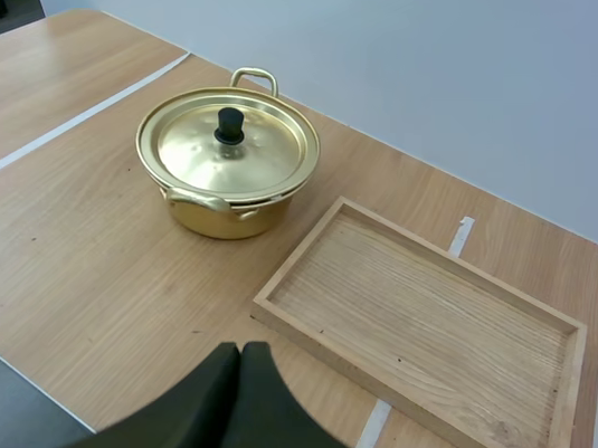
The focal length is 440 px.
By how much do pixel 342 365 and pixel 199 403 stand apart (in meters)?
0.282

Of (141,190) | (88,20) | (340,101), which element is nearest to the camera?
(141,190)

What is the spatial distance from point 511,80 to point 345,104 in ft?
0.636

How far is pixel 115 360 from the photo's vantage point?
0.329m

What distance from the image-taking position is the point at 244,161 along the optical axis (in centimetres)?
39.1

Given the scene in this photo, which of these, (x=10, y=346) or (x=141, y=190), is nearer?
(x=10, y=346)

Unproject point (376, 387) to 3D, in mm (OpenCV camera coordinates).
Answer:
(60, 128, 335)

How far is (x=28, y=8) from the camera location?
6.523 feet

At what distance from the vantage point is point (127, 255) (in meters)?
0.395

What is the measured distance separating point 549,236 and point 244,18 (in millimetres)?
455

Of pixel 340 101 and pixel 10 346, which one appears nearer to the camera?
pixel 10 346

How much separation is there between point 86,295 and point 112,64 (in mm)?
372

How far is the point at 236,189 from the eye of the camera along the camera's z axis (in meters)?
0.369

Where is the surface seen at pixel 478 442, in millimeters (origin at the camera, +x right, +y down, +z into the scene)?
(130, 159, 306)

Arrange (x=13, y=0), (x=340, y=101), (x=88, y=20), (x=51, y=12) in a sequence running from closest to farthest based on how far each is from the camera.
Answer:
1. (x=340, y=101)
2. (x=88, y=20)
3. (x=51, y=12)
4. (x=13, y=0)

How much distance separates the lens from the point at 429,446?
32.1cm

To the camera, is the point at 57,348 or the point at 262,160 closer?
the point at 57,348

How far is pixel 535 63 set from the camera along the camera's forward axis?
0.423 meters

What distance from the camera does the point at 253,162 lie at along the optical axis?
393mm

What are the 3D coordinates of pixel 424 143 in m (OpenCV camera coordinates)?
(0.153, -0.098, 0.539)

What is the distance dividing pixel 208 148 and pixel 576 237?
0.424 meters

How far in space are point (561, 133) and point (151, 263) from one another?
0.428 meters

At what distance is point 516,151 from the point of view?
19.04 inches
